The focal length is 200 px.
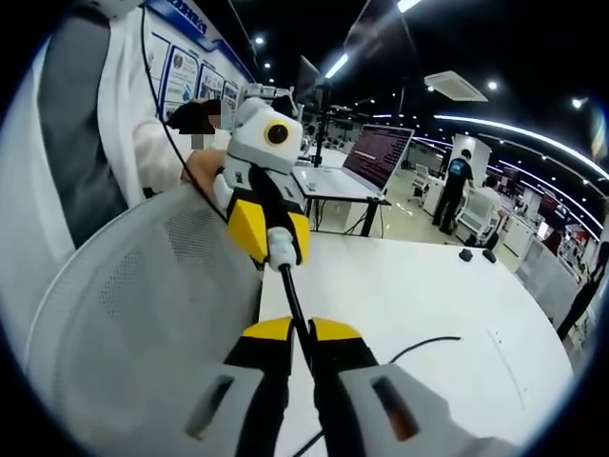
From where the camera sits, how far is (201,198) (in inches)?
10.69

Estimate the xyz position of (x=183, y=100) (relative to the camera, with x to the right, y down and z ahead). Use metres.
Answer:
(-1.294, -1.379, 1.525)

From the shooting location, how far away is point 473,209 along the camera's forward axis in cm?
193.0

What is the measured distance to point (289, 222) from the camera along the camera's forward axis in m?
0.164

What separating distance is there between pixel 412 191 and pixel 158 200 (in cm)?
502.3

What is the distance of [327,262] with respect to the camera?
0.513 meters

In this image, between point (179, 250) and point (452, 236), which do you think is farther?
point (452, 236)

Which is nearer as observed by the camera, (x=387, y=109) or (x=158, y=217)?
(x=158, y=217)

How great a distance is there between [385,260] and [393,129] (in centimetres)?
44.6

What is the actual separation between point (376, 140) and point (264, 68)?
166.68 inches

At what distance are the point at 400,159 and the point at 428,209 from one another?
12.152ft

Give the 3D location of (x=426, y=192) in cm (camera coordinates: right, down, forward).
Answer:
(258.3, -77.7, 363.7)

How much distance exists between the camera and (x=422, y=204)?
148.40 inches

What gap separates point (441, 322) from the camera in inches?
13.88

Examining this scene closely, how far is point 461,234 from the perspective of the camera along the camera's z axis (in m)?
2.495

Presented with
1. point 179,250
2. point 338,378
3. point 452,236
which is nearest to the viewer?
point 338,378

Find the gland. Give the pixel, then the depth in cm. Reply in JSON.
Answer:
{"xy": [280, 250], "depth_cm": 13.4}

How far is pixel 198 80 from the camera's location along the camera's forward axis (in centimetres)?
164.7
